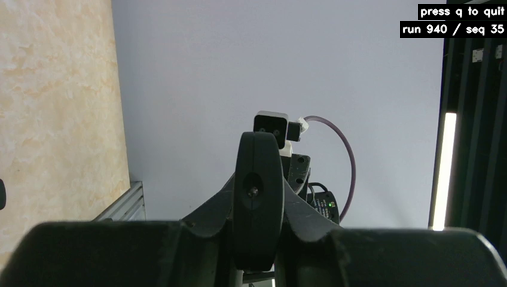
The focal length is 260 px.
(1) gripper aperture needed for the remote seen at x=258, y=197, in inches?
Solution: 0.5
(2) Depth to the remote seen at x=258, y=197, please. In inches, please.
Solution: 2.8
